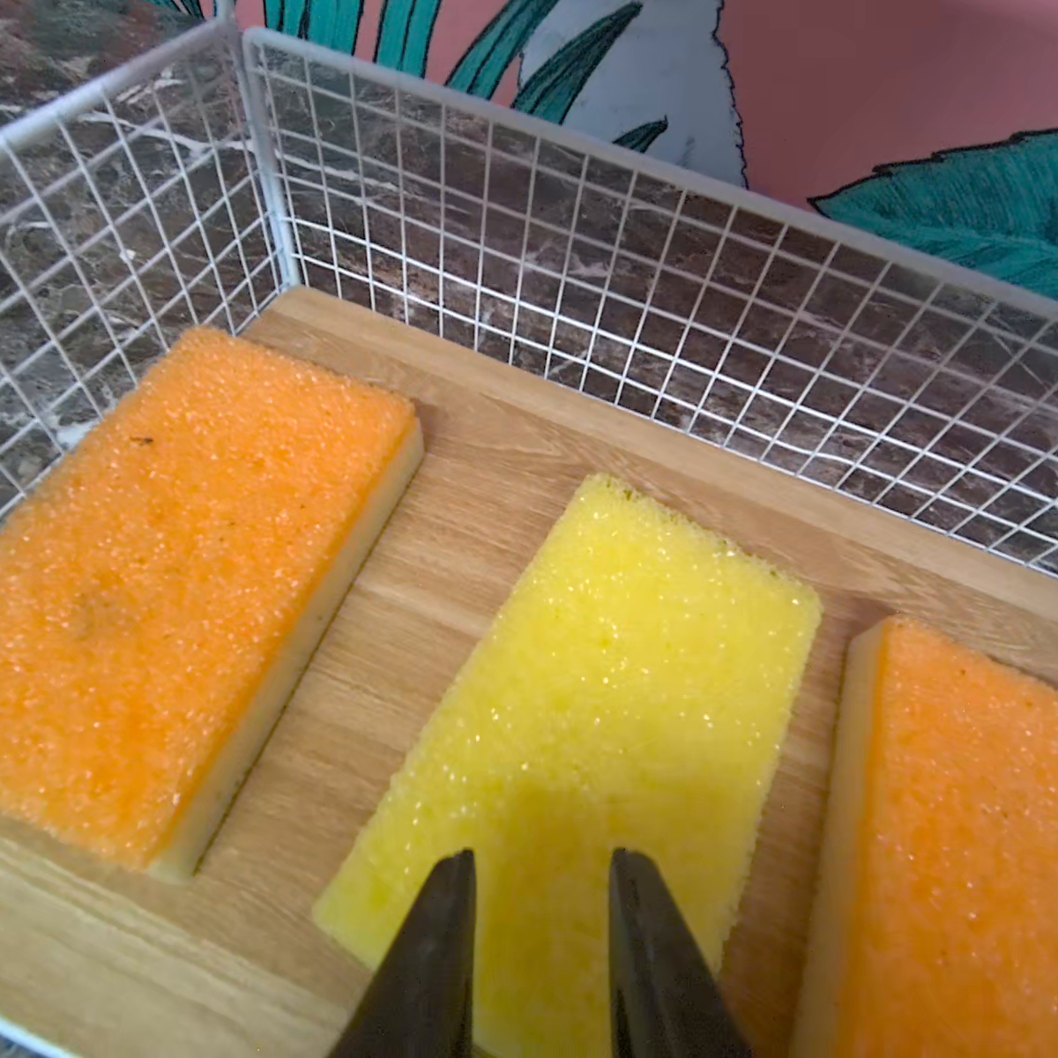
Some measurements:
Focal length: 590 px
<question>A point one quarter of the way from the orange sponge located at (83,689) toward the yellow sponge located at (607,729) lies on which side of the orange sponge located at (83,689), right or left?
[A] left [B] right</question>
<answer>B</answer>
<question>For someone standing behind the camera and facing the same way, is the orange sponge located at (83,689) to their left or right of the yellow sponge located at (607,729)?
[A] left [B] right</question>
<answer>A</answer>
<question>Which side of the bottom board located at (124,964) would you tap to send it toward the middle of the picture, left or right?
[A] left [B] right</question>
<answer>A</answer>
